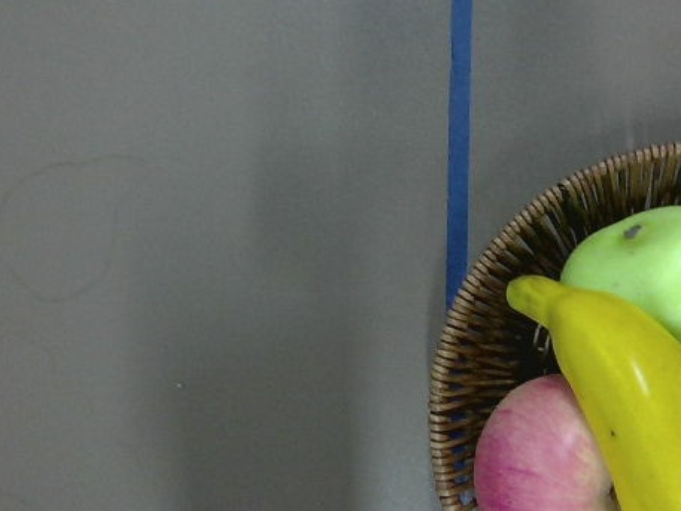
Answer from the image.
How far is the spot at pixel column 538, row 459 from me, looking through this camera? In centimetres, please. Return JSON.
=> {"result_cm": 24}
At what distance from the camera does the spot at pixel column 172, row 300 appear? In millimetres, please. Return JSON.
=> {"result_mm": 343}
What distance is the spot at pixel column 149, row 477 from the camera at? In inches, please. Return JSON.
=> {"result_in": 14}
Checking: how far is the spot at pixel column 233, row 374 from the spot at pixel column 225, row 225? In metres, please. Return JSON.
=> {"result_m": 0.07}
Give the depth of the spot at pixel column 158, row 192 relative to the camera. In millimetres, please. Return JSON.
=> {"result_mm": 344}
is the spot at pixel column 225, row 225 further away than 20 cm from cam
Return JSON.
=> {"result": true}
